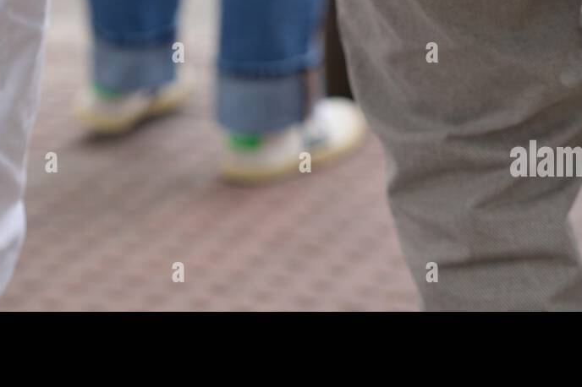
Please tell me the depth of the white sneaker located at (292, 142) as seen from the camera. Report lengths in m. Round it. Answer: 3.0
With the spot at (528, 250) as zero, what's the depth of the blue jeans located at (249, 0) (m)? Round it. Answer: 0.9
Depth of the rolled jeans cuff located at (261, 102) from the viewer (m)? Round it. Answer: 3.0
Estimate the distance between the camera and the spot at (410, 224). Report lengths in m. Round it. Answer: 2.1
